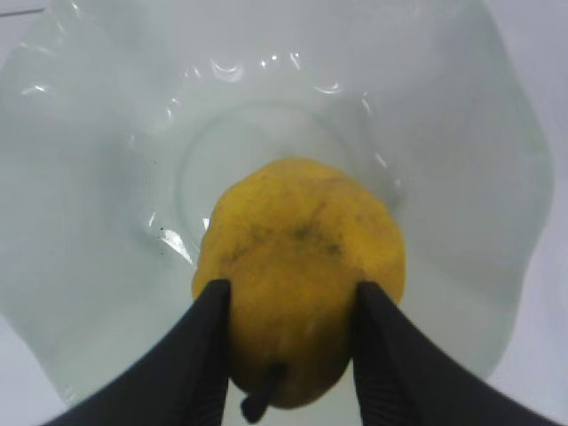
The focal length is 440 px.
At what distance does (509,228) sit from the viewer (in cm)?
21.6

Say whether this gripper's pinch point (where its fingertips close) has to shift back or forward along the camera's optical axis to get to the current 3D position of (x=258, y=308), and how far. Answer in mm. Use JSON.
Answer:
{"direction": "back", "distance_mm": 22}

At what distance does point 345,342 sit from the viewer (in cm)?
10.5

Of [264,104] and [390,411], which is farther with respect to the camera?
[264,104]

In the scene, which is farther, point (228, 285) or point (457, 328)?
point (457, 328)

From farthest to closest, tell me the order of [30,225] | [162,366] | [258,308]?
[30,225], [258,308], [162,366]

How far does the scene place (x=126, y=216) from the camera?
0.695 feet

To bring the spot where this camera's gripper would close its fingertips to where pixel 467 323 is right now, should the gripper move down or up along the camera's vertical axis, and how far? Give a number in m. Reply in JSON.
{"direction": "down", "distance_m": 0.028}

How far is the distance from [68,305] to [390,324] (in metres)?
0.146

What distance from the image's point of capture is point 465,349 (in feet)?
0.685

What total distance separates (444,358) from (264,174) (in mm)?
75

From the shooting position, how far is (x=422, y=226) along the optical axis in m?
0.217

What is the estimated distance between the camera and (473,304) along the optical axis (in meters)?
0.211

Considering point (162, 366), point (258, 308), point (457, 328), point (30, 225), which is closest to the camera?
point (162, 366)

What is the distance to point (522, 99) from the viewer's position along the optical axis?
225 mm

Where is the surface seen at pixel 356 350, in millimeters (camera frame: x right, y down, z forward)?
(18, 38, 110)

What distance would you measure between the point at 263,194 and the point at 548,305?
0.164m

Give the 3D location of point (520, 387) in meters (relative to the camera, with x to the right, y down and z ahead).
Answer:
(0.110, 0.088, 0.205)

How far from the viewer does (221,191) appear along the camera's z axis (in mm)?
222

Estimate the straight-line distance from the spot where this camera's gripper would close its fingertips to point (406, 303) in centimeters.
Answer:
11.0

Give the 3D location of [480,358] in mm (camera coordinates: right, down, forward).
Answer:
(92, 75, 208)

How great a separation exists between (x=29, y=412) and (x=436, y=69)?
247 mm

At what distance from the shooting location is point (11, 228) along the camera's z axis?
17.5 cm

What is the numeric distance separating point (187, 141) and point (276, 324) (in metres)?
0.147

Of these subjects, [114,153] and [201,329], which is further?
[114,153]

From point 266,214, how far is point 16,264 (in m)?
0.114

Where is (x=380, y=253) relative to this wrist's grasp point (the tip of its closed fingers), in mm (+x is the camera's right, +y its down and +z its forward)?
(25, -16, 6)
